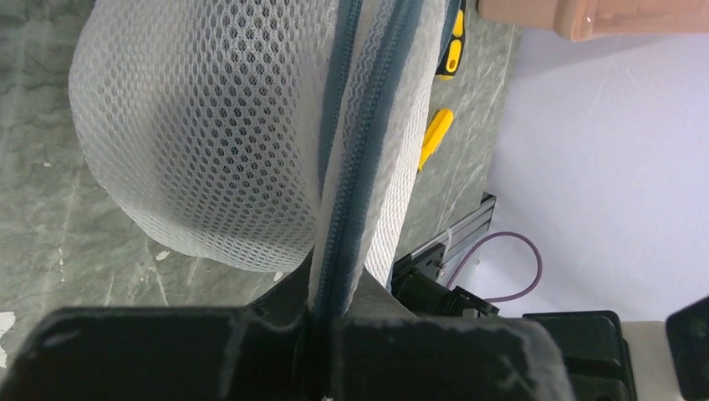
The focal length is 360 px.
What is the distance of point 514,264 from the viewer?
0.683 meters

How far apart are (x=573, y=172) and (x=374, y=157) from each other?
1.980 feet

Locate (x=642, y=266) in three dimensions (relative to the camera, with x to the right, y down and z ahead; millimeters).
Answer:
(434, 95, 535)

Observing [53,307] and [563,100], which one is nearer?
[53,307]

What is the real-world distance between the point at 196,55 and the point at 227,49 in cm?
1.1

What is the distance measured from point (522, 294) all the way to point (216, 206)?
2.272ft

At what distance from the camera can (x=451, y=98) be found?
42.4 cm

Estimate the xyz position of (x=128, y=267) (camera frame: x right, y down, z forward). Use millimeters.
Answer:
(-135, 39, 214)

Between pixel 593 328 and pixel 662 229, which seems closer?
pixel 593 328

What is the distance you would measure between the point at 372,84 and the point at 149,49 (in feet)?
0.275

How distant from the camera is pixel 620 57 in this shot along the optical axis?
1.581ft

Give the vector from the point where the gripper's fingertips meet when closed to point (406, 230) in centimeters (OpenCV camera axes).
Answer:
(7.4, 1.8, 31.0)

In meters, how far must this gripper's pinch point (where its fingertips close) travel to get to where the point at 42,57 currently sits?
0.151

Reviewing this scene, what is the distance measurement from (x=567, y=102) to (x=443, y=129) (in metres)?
0.269

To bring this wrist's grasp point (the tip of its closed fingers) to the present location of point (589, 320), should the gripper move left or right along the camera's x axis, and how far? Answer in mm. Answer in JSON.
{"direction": "right", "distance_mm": 128}

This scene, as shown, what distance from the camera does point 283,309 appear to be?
0.253ft

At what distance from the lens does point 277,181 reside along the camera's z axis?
117mm

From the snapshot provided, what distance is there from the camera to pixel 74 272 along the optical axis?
0.194m

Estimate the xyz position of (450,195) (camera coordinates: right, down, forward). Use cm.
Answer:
(13.9, -1.1, 52.0)

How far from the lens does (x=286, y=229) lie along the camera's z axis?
0.129 m

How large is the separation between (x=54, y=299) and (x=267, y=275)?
0.473 ft

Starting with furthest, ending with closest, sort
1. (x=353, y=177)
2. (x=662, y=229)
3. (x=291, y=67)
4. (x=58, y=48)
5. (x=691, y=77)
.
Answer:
(x=662, y=229) > (x=691, y=77) > (x=58, y=48) > (x=291, y=67) > (x=353, y=177)

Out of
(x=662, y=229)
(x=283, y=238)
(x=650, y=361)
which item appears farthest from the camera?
(x=662, y=229)

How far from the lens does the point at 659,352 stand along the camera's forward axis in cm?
17.9

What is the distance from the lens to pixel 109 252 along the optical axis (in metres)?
0.203

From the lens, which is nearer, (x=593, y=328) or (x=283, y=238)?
(x=283, y=238)

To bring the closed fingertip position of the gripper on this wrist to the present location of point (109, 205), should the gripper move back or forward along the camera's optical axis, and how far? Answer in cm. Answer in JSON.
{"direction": "forward", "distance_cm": 4.6}
